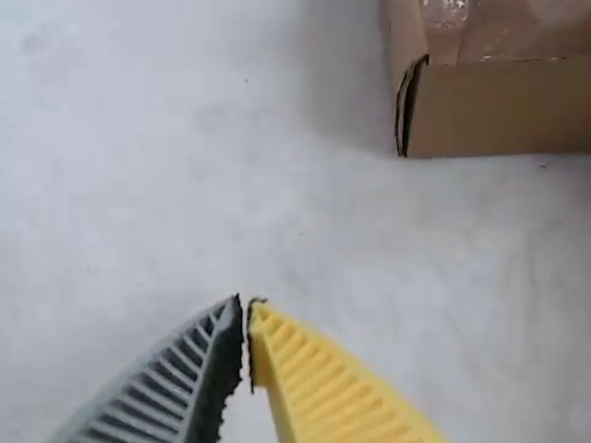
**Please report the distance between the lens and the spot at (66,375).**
about 0.175 m

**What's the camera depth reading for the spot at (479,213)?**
about 0.194 m

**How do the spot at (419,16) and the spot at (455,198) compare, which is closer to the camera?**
the spot at (419,16)

